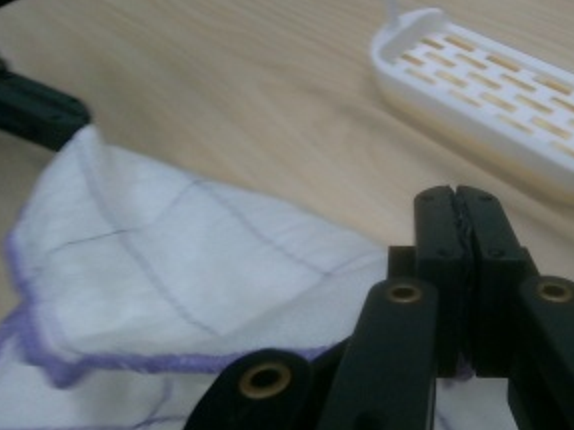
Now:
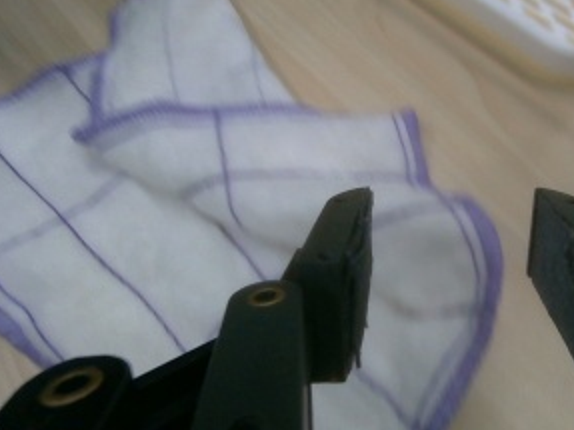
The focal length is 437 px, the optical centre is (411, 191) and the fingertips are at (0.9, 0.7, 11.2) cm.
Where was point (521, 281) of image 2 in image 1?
out of view
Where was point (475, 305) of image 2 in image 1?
out of view
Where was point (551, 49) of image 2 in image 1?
[572, 170]
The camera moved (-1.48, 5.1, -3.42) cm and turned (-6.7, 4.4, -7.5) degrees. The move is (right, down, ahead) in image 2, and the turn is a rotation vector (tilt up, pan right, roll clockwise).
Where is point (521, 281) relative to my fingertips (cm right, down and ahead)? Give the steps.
Same point in image 1: out of view, so can't triangulate
Estimated depth ≈ 18.5 cm
Right of the camera = (x - centre x) × depth / focal length = (521 - 411) × 18.5 / 437 = 4.7 cm
Down from the camera = (y - centre y) × depth / focal length = (281 - 191) × 18.5 / 437 = 3.8 cm
From the fingertips = (right, down, depth) - fingertips = (4.7, 3.8, 18.5) - (0.9, 0.7, 11.2) = (3.8, 3.1, 7.3) cm
Between the fingers? no
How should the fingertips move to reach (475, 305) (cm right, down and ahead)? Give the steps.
Same point in image 1: out of view, so can't triangulate
Estimated depth ≈ 18.0 cm
Right of the camera = (x - centre x) × depth / focal length = (475 - 411) × 18.0 / 437 = 2.6 cm
Down from the camera = (y - centre y) × depth / focal length = (305 - 191) × 18.0 / 437 = 4.7 cm
From the fingertips = (right, down, depth) - fingertips = (2.6, 4.7, 18.0) - (0.9, 0.7, 11.2) = (1.7, 4.0, 6.8) cm
Between the fingers? no
